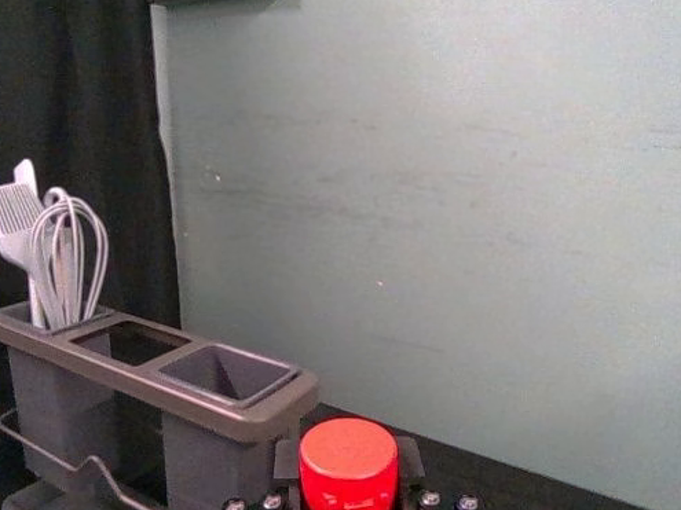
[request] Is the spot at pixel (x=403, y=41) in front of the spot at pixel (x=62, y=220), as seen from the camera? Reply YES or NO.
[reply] NO
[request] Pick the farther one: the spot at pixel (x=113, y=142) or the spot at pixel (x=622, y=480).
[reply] the spot at pixel (x=113, y=142)
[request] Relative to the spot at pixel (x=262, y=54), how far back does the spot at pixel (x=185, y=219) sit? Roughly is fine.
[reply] 0.15 m
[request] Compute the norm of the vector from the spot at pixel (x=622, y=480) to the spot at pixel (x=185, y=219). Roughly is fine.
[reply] 0.80 m
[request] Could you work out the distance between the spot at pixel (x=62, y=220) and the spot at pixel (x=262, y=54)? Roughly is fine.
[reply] 0.60 m
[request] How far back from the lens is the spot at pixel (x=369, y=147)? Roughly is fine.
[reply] 0.80 m
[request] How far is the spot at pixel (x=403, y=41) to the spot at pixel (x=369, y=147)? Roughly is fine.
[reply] 0.15 m
